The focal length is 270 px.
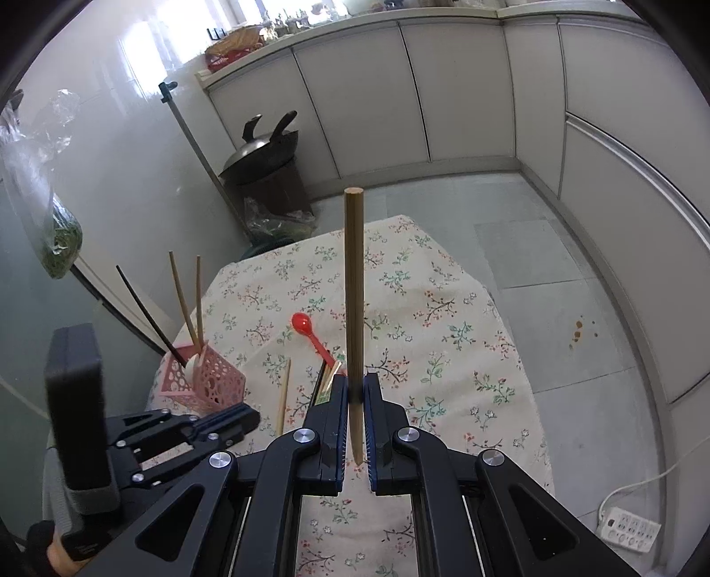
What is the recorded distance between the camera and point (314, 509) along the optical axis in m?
0.242

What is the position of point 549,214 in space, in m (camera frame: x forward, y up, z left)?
(0.778, 0.362, -0.712)

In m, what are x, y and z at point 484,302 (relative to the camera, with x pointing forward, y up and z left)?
(0.346, 0.013, -0.175)

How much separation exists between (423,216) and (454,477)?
980mm

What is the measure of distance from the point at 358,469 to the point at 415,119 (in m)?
1.132

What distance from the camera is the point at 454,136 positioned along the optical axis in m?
0.907

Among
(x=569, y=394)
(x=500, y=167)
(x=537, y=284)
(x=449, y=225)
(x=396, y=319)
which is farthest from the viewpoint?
(x=500, y=167)

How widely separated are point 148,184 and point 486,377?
0.910 m

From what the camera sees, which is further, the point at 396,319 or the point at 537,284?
the point at 537,284

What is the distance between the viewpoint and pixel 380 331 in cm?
36.5

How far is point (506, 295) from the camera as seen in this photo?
0.643m

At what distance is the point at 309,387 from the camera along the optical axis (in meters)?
0.344

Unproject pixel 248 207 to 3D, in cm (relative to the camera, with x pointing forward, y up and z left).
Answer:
(91.5, 38.9, 40.3)

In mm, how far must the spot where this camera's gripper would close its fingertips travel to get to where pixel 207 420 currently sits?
122

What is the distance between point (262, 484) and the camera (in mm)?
54

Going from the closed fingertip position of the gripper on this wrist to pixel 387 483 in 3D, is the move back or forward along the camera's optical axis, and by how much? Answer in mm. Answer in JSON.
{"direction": "back", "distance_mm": 66}

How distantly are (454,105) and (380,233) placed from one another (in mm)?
809

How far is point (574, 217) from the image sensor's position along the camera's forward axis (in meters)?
0.630

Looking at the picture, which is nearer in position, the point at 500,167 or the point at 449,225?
the point at 449,225

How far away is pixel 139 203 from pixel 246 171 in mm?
383

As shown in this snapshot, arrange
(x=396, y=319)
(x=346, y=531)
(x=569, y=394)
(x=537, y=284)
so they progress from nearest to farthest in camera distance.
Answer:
1. (x=346, y=531)
2. (x=396, y=319)
3. (x=569, y=394)
4. (x=537, y=284)

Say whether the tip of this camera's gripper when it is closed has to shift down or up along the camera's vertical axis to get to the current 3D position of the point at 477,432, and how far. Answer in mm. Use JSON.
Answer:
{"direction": "down", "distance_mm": 91}

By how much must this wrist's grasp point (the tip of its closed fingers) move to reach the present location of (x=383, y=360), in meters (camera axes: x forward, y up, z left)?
(0.208, -0.023, -0.032)

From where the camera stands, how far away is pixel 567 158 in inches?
21.50

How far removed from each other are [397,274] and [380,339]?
0.358 ft

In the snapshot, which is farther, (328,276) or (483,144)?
(483,144)

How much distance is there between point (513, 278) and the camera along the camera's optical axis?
66.7 cm
